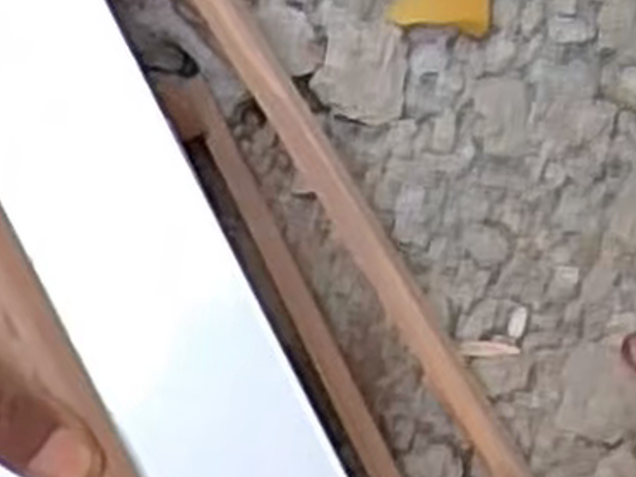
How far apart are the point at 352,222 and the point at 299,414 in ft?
0.270

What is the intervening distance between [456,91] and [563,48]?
0.132ft

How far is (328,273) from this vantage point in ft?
1.539

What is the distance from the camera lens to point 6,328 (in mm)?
352

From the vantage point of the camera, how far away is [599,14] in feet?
1.515

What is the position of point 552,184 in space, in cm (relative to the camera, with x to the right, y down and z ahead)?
(8.2, -1.9, 46.7)

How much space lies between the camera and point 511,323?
1.509ft

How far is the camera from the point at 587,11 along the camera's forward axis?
0.464 meters

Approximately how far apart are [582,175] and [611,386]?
0.074m

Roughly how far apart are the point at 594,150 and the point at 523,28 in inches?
2.00

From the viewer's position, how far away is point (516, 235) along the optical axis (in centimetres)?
46.3

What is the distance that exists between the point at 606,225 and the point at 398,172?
0.074 m

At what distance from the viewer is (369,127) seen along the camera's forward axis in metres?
0.475

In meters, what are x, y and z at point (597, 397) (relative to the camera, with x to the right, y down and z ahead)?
(0.095, 0.054, 0.450)

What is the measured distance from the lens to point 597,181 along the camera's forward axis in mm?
464

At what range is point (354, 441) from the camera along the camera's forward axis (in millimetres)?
426

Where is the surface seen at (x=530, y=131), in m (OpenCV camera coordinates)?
(0.074, -0.037, 0.468)
